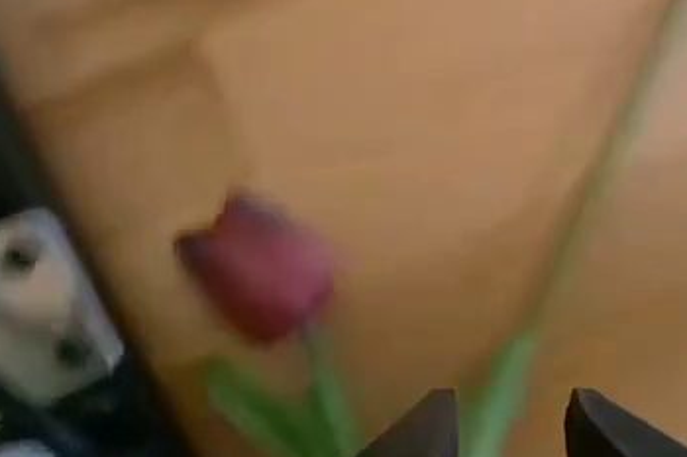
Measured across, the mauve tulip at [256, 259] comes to 38mm.
